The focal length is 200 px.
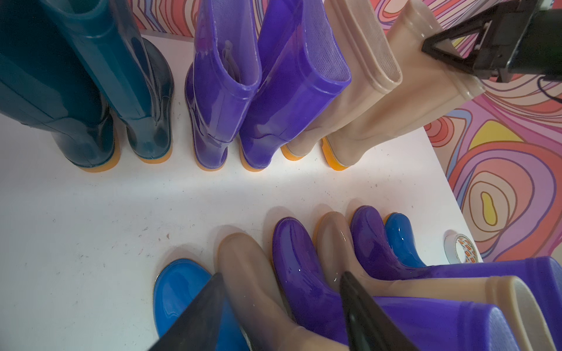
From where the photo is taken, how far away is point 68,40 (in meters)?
0.13

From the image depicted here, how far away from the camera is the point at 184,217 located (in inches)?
13.35

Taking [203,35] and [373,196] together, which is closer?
[203,35]

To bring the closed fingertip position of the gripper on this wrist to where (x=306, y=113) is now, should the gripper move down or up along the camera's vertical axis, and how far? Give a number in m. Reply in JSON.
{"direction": "up", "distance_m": 0.111}

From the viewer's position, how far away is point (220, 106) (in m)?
0.17

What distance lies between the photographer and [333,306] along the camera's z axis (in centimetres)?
26.5

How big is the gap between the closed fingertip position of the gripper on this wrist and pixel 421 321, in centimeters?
16.2

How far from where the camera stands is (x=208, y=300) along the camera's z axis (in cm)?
7.5

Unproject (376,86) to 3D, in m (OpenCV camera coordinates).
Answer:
(0.109, -0.093, 0.226)

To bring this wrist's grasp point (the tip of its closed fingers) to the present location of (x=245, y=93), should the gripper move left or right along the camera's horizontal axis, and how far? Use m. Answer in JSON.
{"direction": "left", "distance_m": 0.028}

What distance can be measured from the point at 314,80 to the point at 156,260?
332 mm

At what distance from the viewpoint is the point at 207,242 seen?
0.34 m

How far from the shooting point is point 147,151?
30.1 cm

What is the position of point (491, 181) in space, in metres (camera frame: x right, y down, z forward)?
(0.630, 0.026, 0.589)

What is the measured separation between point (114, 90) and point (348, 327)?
0.784 feet

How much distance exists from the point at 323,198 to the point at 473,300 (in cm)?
28.7

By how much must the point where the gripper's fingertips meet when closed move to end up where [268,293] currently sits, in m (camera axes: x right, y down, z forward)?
(-0.020, 0.113, 0.189)

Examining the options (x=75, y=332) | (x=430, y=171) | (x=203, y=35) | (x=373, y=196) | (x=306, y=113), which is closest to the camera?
(x=203, y=35)

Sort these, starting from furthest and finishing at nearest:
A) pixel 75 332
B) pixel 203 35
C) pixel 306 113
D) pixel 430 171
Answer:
1. pixel 430 171
2. pixel 75 332
3. pixel 306 113
4. pixel 203 35

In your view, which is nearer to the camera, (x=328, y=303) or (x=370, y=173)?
(x=328, y=303)

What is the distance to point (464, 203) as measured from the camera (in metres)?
0.66

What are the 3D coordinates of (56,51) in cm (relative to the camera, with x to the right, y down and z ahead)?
(-19.6, -9.8, 17.0)

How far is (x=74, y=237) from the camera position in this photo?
0.920 ft

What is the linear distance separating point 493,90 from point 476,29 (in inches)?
19.89

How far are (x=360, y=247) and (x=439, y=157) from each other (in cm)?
55.2

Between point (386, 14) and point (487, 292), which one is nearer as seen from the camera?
point (487, 292)

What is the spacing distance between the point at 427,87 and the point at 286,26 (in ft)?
0.72
